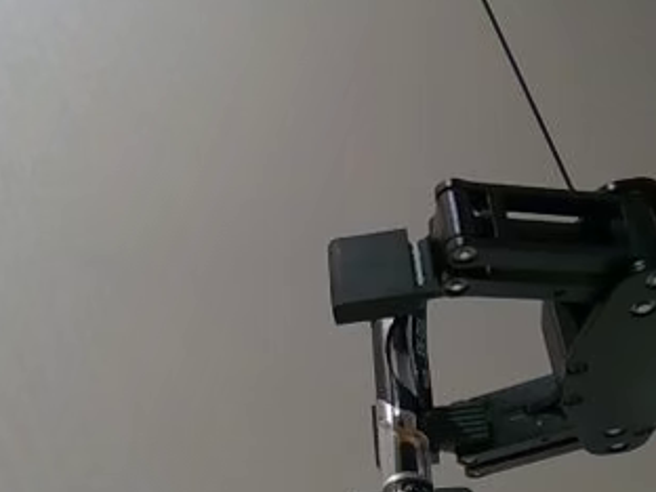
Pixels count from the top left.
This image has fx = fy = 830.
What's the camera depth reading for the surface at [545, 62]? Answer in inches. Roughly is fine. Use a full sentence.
In this image, the depth of the surface at [545, 62] is roughly 22 inches.
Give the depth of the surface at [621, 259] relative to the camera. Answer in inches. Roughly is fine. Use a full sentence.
The distance between the lens and the surface at [621, 259] is 7 inches.
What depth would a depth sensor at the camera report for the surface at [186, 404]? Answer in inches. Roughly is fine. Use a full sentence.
The camera depth at the surface at [186, 404] is 16 inches.
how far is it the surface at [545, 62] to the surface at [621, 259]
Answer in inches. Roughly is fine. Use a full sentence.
A string stretched from the surface at [545, 62] to the surface at [621, 259] would measure 17 inches.
